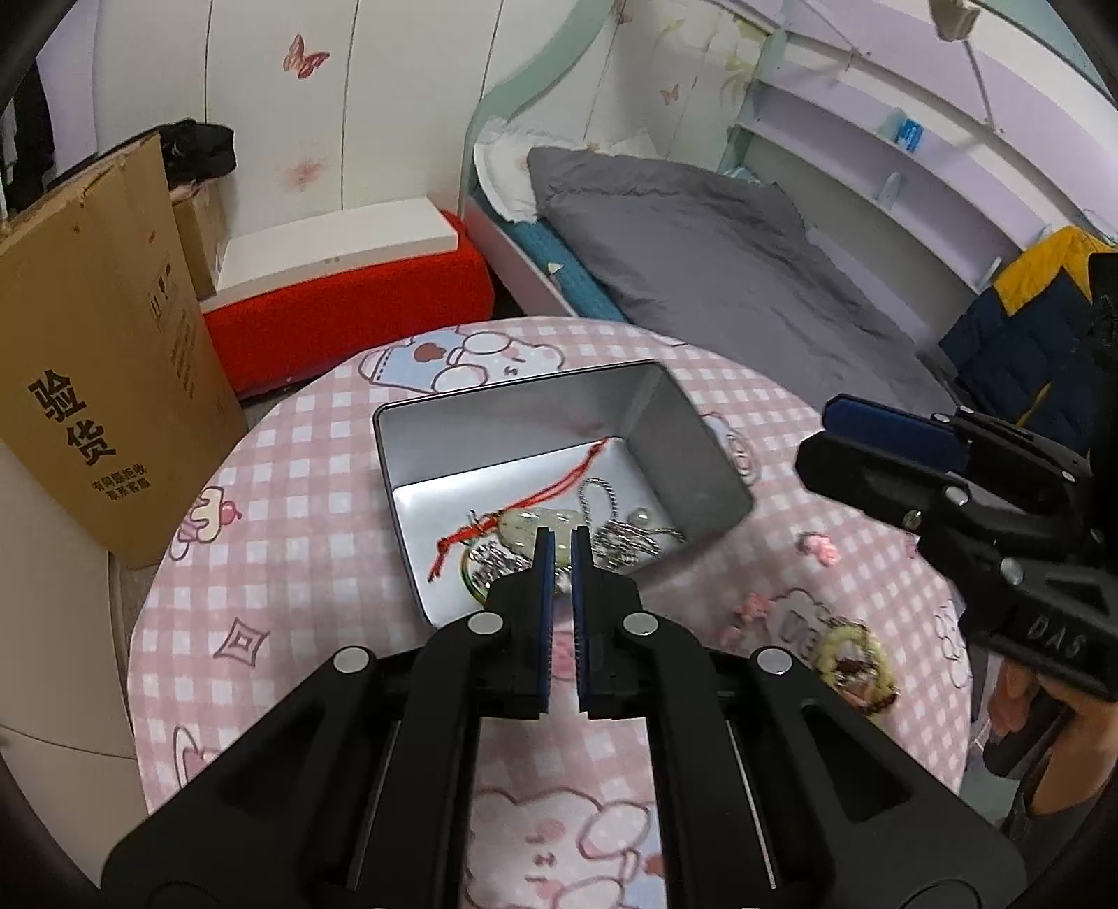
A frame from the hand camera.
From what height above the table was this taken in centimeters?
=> 20.0 centimetres.
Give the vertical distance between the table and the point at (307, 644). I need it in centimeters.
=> 0.0 centimetres.
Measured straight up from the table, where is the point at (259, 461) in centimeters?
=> 0.0 centimetres.
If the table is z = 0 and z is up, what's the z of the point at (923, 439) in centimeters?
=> 13.9 centimetres.
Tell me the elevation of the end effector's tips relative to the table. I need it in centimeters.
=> 7.8 centimetres.
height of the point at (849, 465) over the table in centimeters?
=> 13.5 centimetres.
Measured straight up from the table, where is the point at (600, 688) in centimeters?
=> 12.3 centimetres.
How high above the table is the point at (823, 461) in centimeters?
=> 13.0 centimetres.
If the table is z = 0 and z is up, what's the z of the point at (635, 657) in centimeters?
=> 12.1 centimetres.
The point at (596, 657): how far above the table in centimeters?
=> 12.0 centimetres.
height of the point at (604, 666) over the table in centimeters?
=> 12.1 centimetres.
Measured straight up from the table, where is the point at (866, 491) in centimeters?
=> 13.5 centimetres.
